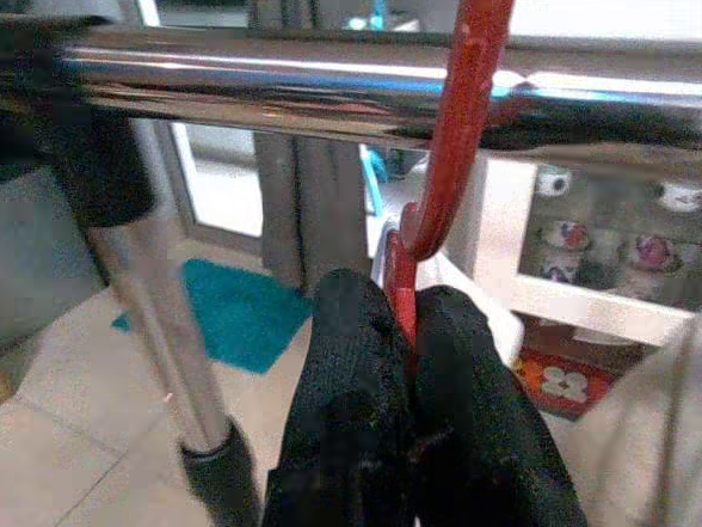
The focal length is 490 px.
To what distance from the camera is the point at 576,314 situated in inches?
26.63

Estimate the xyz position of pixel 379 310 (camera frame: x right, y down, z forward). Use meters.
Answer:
(0.005, 0.007, 0.078)

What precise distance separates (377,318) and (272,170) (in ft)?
3.042

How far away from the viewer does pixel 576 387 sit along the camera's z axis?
2.657 ft

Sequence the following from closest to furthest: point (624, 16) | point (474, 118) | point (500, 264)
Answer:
point (474, 118), point (624, 16), point (500, 264)

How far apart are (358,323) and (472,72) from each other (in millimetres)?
39

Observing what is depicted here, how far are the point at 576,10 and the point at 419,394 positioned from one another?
1.680 ft

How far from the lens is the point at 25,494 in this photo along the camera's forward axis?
90.7 centimetres

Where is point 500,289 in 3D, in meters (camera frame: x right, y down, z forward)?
(0.217, 0.038, 0.693)

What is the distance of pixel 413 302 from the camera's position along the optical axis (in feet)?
0.278

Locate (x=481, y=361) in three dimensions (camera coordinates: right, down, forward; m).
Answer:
(0.019, 0.014, 0.069)

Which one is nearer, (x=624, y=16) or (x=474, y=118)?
(x=474, y=118)

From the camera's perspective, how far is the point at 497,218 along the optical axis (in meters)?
0.637

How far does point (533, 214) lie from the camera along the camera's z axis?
24.76 inches

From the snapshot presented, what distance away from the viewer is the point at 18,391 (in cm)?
107.3

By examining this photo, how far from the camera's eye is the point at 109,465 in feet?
3.079

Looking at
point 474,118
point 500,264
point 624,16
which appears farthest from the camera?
point 500,264

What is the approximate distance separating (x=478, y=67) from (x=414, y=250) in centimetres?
2.9

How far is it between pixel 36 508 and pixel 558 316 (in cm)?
96.2

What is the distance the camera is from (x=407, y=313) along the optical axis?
8.2 centimetres

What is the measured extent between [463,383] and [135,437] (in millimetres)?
1068

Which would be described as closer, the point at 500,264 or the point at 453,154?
the point at 453,154
